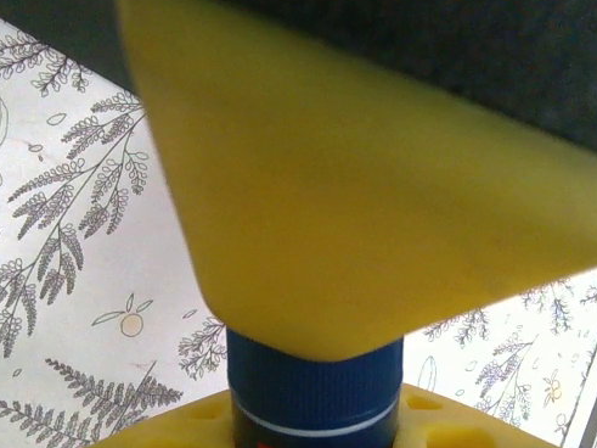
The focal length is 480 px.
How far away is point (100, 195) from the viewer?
0.586 feet

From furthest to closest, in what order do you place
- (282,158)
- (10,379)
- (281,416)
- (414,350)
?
(414,350)
(10,379)
(281,416)
(282,158)

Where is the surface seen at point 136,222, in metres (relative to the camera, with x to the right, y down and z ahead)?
(-0.062, -0.001, 0.181)

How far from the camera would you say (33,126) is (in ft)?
0.573

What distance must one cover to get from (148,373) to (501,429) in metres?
0.140

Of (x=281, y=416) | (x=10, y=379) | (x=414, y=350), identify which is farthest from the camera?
(x=414, y=350)

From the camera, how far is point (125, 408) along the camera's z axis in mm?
173

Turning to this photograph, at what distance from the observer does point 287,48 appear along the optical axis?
1.23 inches

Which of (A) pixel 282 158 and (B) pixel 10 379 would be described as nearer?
(A) pixel 282 158

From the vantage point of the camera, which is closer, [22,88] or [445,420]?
[445,420]

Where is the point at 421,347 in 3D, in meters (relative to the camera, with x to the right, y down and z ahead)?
(0.055, 0.055, 0.208)

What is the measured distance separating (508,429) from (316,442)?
31 mm

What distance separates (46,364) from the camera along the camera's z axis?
0.167m

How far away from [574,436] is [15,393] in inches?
9.73

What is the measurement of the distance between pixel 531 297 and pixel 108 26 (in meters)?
0.223

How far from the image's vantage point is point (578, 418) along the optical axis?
0.228 meters

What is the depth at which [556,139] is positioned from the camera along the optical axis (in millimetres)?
31

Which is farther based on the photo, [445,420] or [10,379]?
[10,379]

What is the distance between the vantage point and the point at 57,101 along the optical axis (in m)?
0.178

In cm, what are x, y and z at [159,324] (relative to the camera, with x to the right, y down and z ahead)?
(-5.3, 3.8, 17.9)

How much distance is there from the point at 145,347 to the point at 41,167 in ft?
0.251

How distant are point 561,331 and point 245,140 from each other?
0.245m

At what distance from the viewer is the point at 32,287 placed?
0.169 m
